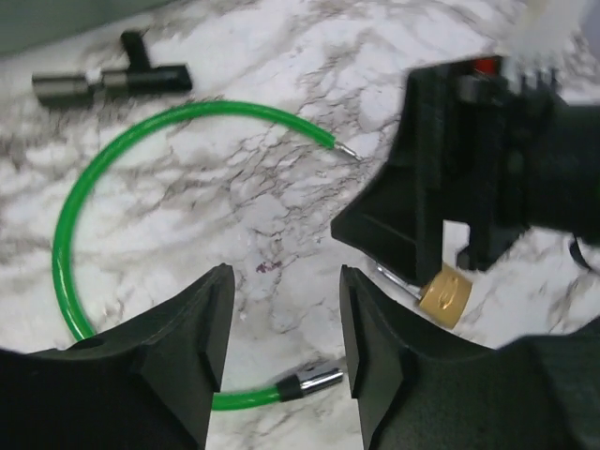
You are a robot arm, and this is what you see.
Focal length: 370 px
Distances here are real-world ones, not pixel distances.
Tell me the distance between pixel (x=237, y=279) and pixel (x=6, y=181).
8.1 inches
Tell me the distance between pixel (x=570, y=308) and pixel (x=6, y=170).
23.6 inches
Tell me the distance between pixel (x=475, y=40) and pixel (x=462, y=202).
16.9 inches
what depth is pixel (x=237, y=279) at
13.1 inches
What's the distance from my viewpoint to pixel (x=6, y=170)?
11.8 inches
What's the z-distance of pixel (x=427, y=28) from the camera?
18.3 inches
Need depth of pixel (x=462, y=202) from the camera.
6.5 inches
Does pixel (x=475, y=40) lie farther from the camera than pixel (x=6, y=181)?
Yes
